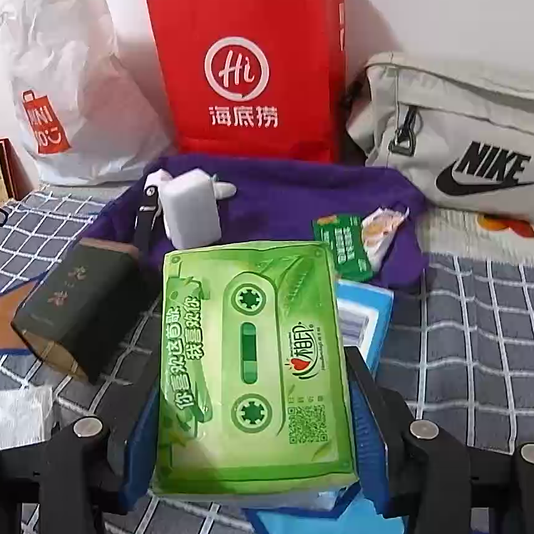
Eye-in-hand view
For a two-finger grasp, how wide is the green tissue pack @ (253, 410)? 4.8 cm
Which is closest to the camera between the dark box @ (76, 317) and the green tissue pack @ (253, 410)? The green tissue pack
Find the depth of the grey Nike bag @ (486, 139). 37.4 cm
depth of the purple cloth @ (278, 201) 47.5 cm
